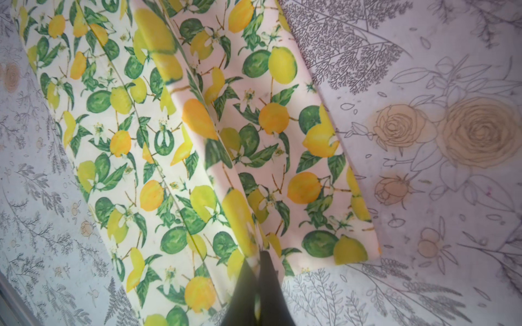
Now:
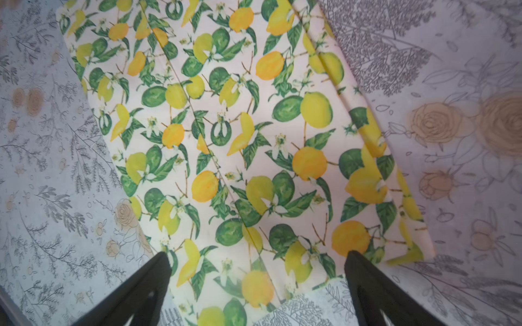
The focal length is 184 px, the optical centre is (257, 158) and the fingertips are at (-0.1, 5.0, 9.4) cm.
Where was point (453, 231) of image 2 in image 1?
[402, 237]
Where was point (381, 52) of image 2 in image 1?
[352, 45]
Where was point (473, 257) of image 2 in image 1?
[418, 263]
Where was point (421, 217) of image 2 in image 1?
[370, 218]
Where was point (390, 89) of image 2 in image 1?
[357, 86]
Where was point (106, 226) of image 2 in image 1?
[80, 206]
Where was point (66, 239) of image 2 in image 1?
[45, 216]
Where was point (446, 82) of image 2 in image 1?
[414, 82]
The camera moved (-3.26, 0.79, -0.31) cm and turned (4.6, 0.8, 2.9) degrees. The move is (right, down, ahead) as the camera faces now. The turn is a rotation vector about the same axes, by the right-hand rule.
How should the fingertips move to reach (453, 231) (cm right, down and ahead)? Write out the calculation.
In image 1: (402, 237)
Lens distortion: small
Without the rotation = (402, 237) rotated by (-4.6, -0.8, -2.9) degrees = (407, 246)
Disparity in x = 407 − 453 = -46 px
Pixels from centre = 407 − 257 = 150 px
Depth = (focal length × move right − pixels from centre × move ahead) / disparity = (184 × (-3.26) − 150 × (-0.31)) / (-46) = (-599.84 − (-46.5)) / (-46) = -553.34 / (-46) = 12.0 cm
Right of the camera ≈ 12.8 cm
Down from the camera ≈ 4.5 cm
Offset = (right, down, depth) − fingertips = (12.8, 4.5, 12.0) − (-0.1, 5.0, 9.4) = (12.9, -0.5, 2.6) cm
Between the fingers? no
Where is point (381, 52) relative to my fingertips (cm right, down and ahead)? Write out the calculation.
In image 1: (352, 45)
Lens distortion: small
Without the rotation = (352, 45) rotated by (-4.6, -0.8, -2.9) degrees = (339, 61)
Disparity in x = 339 − 381 = -42 px
Pixels from centre = 339 − 257 = 82 px
Depth = (focal length × move right − pixels from centre × move ahead) / disparity = (184 × (-3.26) − 82 × (-0.31)) / (-42) = (-599.84 − (-25.42)) / (-42) = -574.42 / (-42) = 13.7 cm
Right of the camera ≈ 9.3 cm
Down from the camera ≈ -7.5 cm
Offset = (right, down, depth) − fingertips = (9.3, -7.5, 13.7) − (-0.1, 5.0, 9.4) = (9.4, -12.5, 4.3) cm
Between the fingers? no
